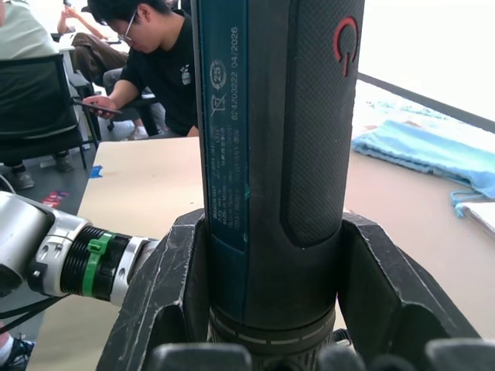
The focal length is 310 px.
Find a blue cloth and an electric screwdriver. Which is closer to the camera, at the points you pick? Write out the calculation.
Blue cloth: at (423, 151), depth ≈ 61.8 cm
Electric screwdriver: at (277, 59), depth ≈ 5.7 cm
Compare the depths: 5.7 < 61.8
Closer to the camera: electric screwdriver
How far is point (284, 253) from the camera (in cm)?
6.9
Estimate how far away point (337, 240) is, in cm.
7.6
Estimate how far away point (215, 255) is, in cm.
7.7
